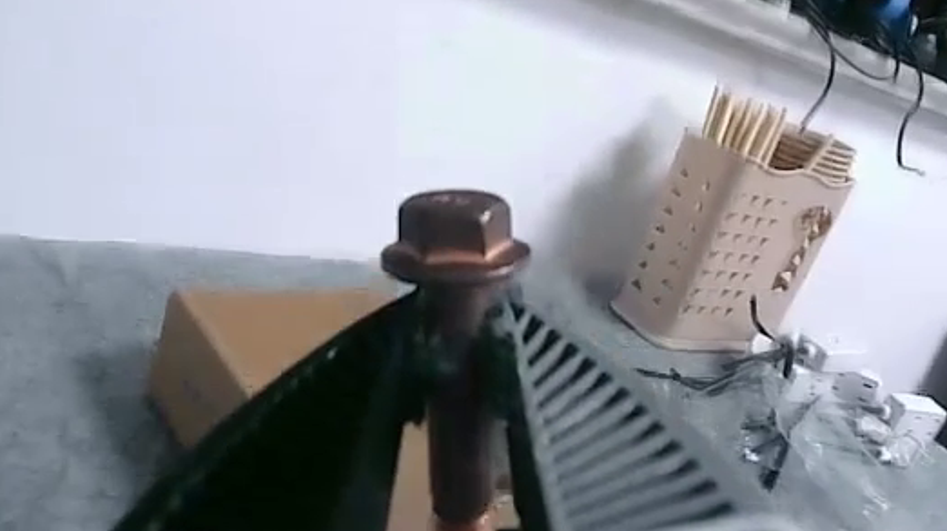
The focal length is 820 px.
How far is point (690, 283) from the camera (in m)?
0.589
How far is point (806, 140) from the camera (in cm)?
63.1
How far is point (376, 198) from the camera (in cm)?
55.2
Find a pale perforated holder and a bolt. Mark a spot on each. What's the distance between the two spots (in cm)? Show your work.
Pale perforated holder: at (735, 238), depth ≈ 59.3 cm
Bolt: at (458, 386), depth ≈ 11.1 cm
Gap in the image plane ≈ 18.5 cm
Depth gap = 59.3 − 11.1 = 48.2 cm
Distance = √(gap in the image plane² + depth gap²) = √(18.5² + 48.2²) = 51.6 cm
